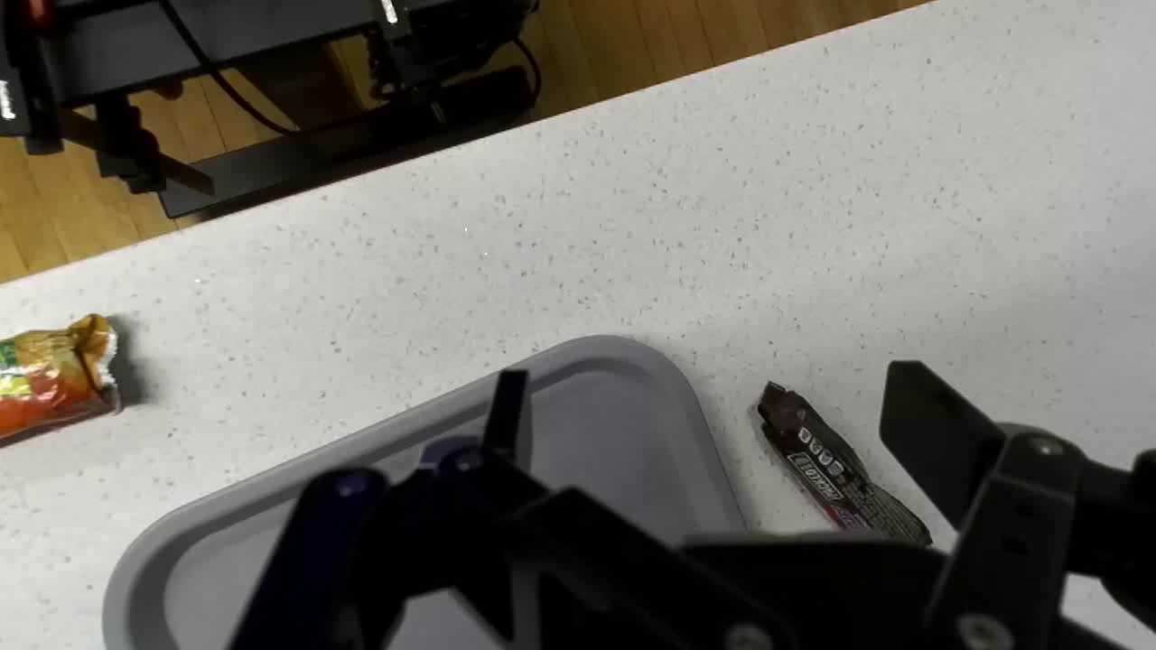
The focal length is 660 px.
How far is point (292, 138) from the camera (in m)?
1.038
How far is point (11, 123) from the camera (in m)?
0.333
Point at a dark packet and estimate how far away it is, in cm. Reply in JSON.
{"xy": [827, 454], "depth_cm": 35.1}
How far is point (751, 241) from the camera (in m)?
0.370
